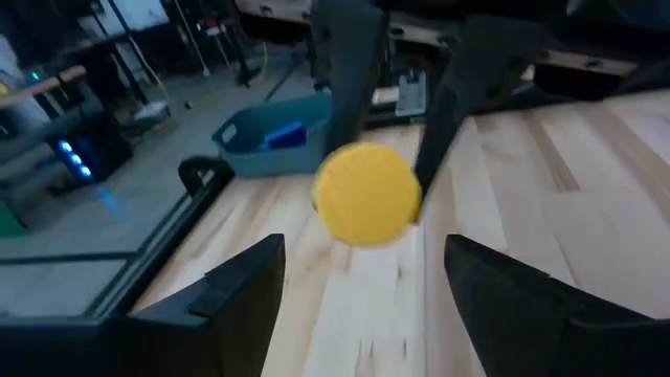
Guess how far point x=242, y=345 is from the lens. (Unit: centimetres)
7.0 cm

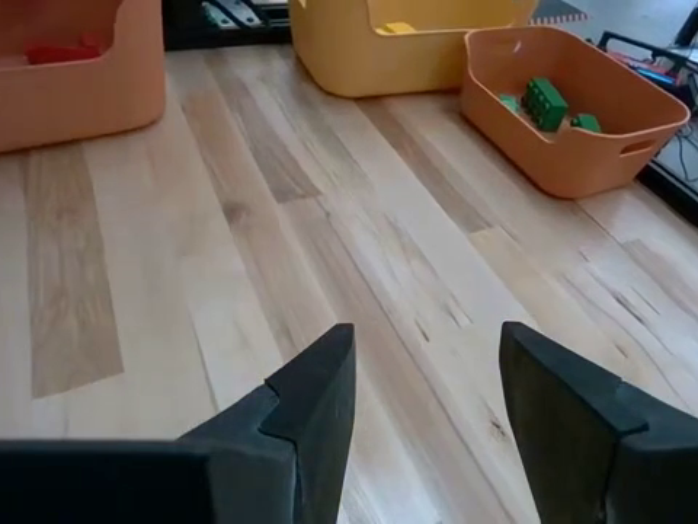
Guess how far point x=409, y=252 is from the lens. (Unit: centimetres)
36.8 cm

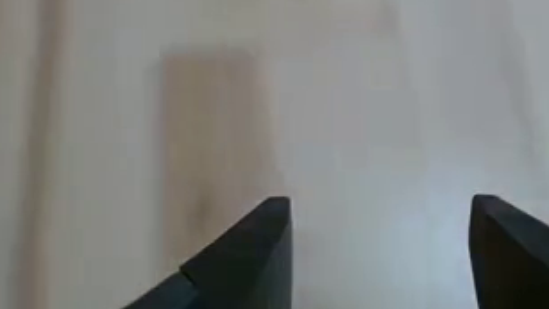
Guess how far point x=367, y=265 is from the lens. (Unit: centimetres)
18.6 cm

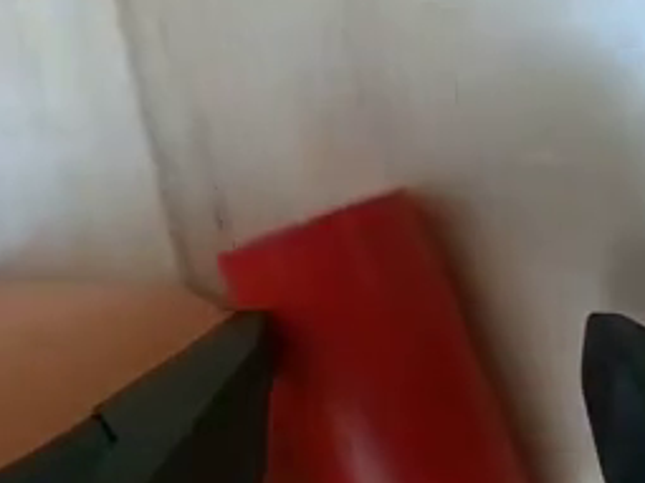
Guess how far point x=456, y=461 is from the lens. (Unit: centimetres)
11.2 cm

